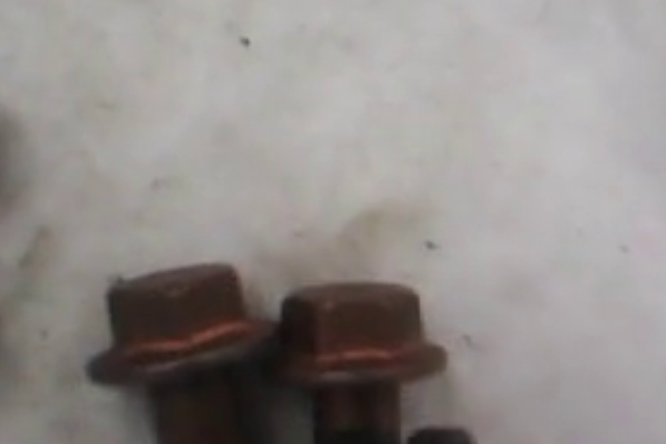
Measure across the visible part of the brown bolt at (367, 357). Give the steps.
Physical size ≈ 1.6 cm
Edges: (288, 380), (427, 341)
Size in pixels = √((427 − 288)² + (380 − 341)²) = 144 px
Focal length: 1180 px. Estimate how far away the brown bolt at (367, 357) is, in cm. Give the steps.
Distance from the camera = focal length × physical size / size in pixels = 1180 × 1.6 / 144 = 13.1 cm
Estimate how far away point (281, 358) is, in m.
0.12
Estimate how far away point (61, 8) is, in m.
0.14
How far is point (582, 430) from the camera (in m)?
0.15
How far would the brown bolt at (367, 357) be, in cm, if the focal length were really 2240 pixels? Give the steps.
Distance from the camera = focal length × physical size / size in pixels = 2240 × 1.6 / 144 = 24.9 cm
